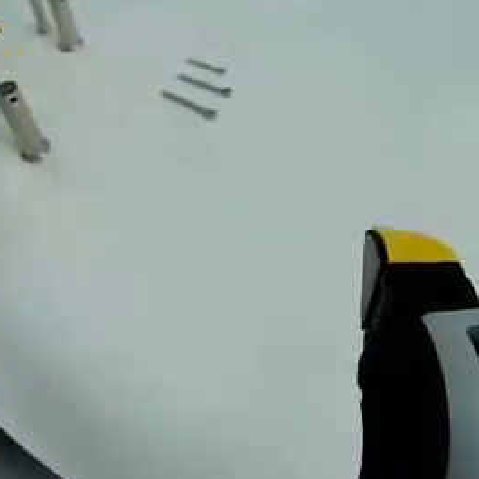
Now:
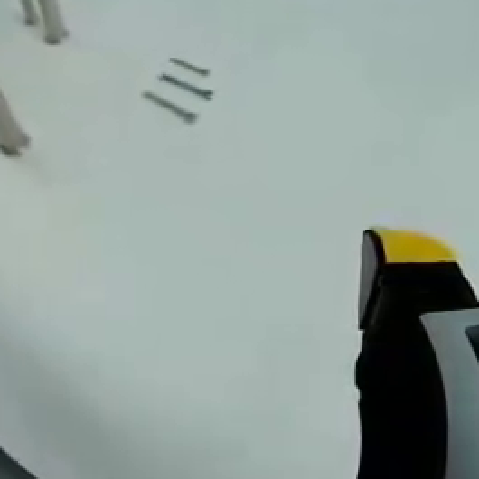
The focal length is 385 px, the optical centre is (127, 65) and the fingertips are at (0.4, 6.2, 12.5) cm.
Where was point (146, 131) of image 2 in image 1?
[164, 132]
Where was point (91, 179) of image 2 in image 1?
[114, 180]
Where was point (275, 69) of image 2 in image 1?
[288, 65]
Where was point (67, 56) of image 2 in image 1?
[81, 64]
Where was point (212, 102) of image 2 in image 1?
[231, 98]
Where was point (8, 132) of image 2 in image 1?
[28, 138]
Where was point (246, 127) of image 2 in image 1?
[264, 122]
